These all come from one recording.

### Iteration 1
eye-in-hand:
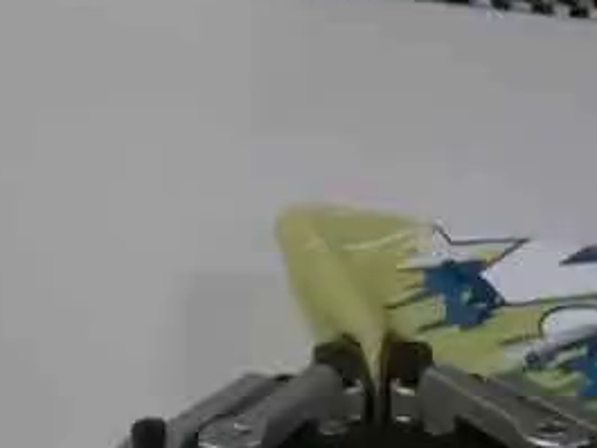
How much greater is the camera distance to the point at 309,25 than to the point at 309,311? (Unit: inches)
9.6 inches
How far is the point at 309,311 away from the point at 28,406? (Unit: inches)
3.9 inches
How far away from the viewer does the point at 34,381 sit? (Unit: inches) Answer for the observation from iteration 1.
9.4 inches

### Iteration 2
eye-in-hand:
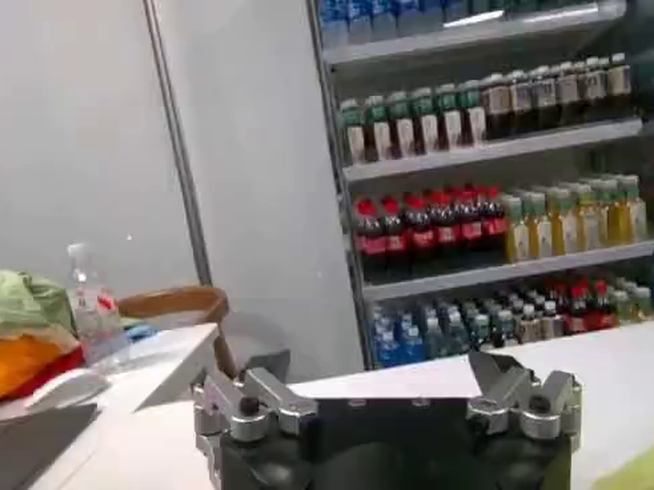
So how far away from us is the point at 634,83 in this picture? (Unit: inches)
48.6 inches
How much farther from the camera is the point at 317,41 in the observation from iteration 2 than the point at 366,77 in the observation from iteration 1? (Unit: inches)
25.6 inches
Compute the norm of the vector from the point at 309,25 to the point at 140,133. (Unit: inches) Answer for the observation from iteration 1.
7.7 inches
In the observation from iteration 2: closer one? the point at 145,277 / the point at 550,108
the point at 550,108
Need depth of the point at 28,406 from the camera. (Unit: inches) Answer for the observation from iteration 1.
9.1 inches
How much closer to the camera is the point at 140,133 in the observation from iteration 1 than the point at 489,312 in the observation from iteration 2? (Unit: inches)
39.4 inches
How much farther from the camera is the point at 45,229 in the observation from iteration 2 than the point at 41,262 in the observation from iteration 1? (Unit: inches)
64.5 inches
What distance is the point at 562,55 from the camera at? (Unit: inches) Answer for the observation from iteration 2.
58.2 inches
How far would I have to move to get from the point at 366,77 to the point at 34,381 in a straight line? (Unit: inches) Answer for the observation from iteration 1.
11.3 inches
